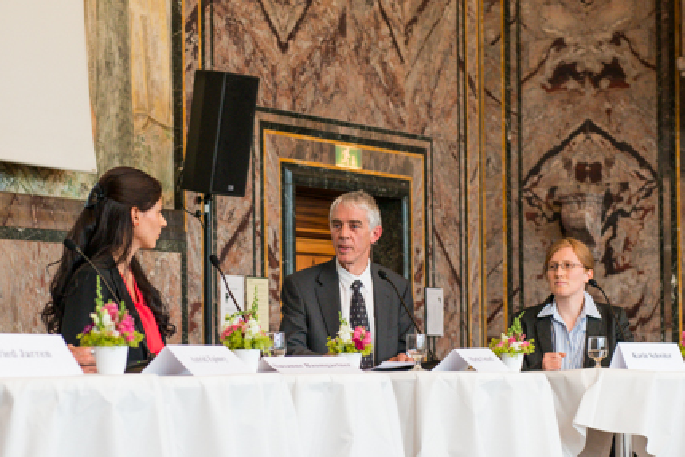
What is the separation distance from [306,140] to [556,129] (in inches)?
87.2

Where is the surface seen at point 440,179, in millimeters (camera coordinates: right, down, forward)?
(625, -315, 8867)

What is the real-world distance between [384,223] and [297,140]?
114 cm

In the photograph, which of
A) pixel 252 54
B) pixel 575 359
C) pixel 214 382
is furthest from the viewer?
pixel 252 54

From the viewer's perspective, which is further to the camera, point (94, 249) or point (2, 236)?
point (2, 236)

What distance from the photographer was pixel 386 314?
501 centimetres

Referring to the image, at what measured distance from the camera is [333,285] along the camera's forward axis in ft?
16.5

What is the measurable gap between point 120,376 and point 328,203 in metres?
6.11

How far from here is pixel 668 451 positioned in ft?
13.0

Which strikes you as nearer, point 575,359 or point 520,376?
point 520,376

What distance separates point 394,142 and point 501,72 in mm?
1350

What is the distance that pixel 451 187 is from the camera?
8986 millimetres

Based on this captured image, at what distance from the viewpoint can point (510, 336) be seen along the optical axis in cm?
398

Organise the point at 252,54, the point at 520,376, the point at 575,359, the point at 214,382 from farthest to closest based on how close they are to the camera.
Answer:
1. the point at 252,54
2. the point at 575,359
3. the point at 520,376
4. the point at 214,382

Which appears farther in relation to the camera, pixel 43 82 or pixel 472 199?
pixel 472 199

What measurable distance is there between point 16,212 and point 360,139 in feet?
9.13

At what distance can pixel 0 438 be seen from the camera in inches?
90.1

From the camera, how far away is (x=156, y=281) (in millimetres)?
6577

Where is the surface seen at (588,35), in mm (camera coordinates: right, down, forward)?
(1617, -1266, 9223)

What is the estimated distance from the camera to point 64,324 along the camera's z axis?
3548 mm

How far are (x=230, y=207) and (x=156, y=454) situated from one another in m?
4.74

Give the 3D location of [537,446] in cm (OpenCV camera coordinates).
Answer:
(51, 58, 363)

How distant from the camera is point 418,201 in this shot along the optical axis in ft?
28.3
